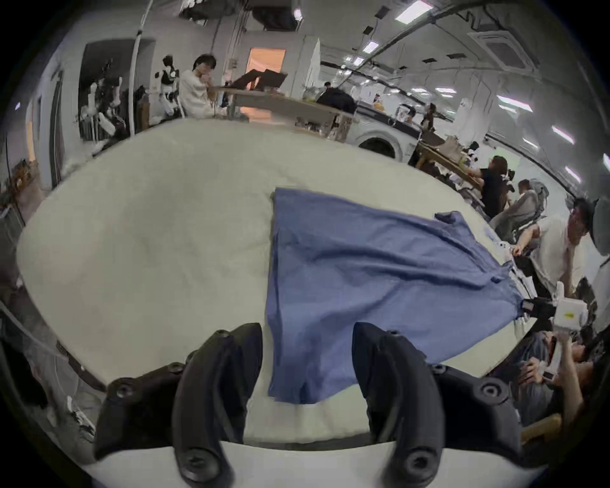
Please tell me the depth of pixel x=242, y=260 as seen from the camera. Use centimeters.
The depth is 20.6 cm.
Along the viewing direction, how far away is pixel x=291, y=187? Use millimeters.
I'd say 345 mm.
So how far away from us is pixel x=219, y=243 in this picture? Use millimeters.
Pixel x=219, y=243 sits about 211 mm away.
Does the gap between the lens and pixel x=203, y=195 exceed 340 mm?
No
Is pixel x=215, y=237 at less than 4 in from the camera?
No
